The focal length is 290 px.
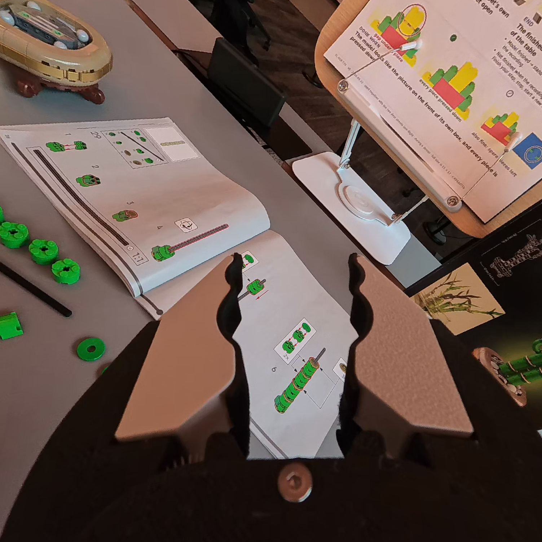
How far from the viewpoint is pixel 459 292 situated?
0.305m

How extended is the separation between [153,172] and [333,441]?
0.323 meters

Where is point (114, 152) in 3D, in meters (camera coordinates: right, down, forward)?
(-0.157, -0.121, 0.323)

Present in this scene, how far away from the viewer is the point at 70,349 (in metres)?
0.211

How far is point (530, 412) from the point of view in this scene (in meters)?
0.265

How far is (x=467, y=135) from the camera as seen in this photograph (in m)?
0.314

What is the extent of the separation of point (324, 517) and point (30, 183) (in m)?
0.320

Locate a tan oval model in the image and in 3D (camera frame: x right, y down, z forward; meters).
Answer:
[40, 42], at (-0.195, -0.196, 0.282)

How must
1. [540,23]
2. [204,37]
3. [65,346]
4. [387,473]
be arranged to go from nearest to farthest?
1. [387,473]
2. [65,346]
3. [540,23]
4. [204,37]

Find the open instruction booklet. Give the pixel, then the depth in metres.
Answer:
(122, 196), 0.294 metres

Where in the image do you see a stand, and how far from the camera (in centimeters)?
(358, 197), 49.4 centimeters

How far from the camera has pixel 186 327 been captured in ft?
0.301

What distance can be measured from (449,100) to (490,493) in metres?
0.394

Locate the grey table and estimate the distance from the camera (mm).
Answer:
(29,421), 182 mm

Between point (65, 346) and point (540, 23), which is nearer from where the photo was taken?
point (65, 346)

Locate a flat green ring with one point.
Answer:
(91,348)

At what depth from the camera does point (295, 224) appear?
1.293ft

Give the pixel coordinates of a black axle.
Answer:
(10, 271)

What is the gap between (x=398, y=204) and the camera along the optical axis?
232.9cm

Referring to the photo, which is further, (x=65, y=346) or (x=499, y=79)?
(x=499, y=79)

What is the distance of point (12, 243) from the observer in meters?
0.227

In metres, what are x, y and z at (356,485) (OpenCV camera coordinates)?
(0.015, 0.037, 0.047)

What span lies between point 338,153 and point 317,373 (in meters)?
1.914
